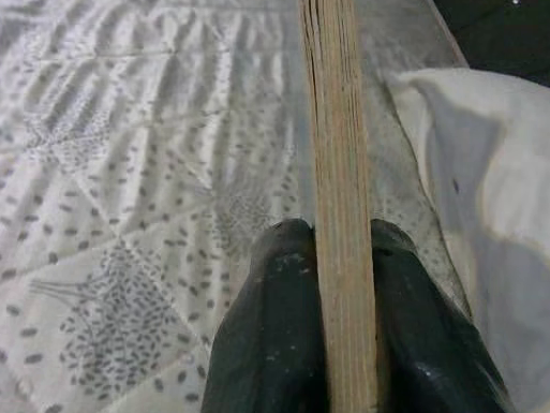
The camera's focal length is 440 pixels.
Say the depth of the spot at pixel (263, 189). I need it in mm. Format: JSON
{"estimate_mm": 438}
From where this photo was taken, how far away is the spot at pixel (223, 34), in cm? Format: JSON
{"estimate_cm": 59.2}
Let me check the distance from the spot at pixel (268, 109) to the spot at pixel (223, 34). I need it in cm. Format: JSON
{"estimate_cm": 14.3}
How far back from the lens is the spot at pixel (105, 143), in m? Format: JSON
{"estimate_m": 0.387}
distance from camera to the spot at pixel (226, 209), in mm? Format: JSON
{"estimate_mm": 399}
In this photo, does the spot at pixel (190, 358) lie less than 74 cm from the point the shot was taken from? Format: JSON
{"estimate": true}
